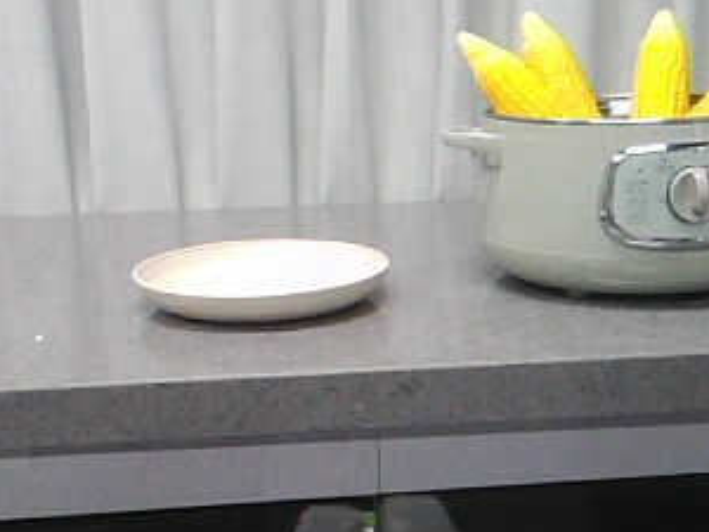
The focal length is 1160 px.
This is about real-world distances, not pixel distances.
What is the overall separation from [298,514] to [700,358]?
10.92 inches

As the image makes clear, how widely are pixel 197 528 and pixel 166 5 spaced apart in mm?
738

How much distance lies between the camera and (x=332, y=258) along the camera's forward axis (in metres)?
0.96

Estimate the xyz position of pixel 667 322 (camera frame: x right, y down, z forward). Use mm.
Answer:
(218, 40, 811)

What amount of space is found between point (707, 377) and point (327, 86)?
67.8 centimetres

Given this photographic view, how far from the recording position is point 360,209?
1300 mm

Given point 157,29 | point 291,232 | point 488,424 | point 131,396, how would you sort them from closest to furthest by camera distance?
point 131,396, point 488,424, point 291,232, point 157,29

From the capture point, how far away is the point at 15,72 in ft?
4.29

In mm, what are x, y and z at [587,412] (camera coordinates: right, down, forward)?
(150, 94, 749)

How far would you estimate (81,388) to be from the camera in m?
0.70

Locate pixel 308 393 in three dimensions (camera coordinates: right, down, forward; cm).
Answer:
(-2.8, 8.0, 73.3)

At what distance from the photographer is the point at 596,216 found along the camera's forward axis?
32.93 inches

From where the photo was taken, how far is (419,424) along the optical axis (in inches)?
29.32

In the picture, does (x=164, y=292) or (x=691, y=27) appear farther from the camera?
(x=691, y=27)

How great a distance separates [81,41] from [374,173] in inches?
14.18

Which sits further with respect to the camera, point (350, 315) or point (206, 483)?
point (350, 315)

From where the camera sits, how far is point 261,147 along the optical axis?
133.9cm

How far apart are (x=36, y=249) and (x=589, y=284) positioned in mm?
542

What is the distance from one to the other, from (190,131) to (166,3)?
0.470ft

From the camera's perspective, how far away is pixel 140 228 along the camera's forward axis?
126.0cm

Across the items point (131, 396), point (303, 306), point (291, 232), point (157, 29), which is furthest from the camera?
point (157, 29)

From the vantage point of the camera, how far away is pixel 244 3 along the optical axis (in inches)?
50.99

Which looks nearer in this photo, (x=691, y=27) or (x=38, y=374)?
(x=38, y=374)
